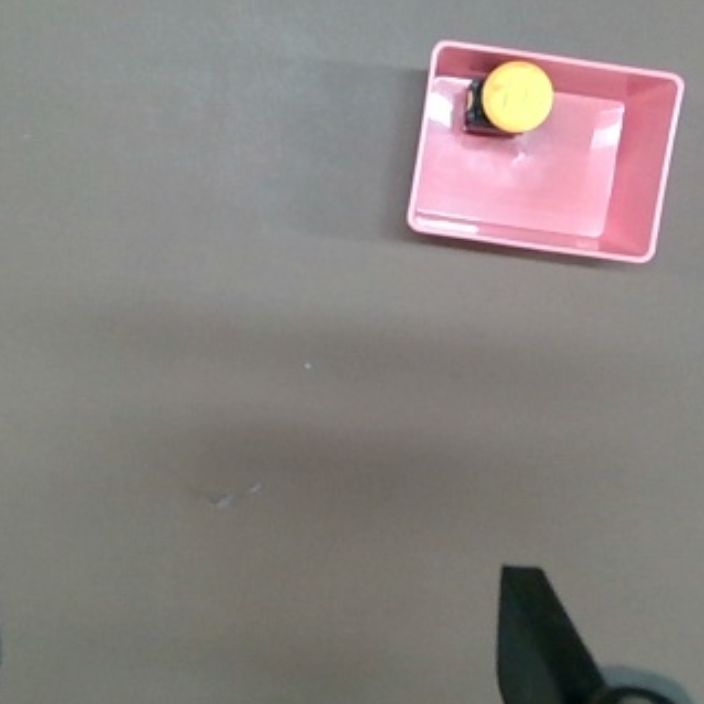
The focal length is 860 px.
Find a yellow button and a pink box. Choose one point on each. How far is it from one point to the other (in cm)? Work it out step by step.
Yellow button: pixel (515, 87), depth ≈ 47.6 cm
Pink box: pixel (574, 186), depth ≈ 55.7 cm
Offset across the image ≈ 7.5 cm
Depth offset = 55.7 − 47.6 = 8.1 cm
Total distance = √(offset across the image² + depth offset²) = √(7.5² + 8.1²) = 11.0 cm
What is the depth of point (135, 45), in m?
0.552
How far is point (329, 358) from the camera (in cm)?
57.2
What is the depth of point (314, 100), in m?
0.554
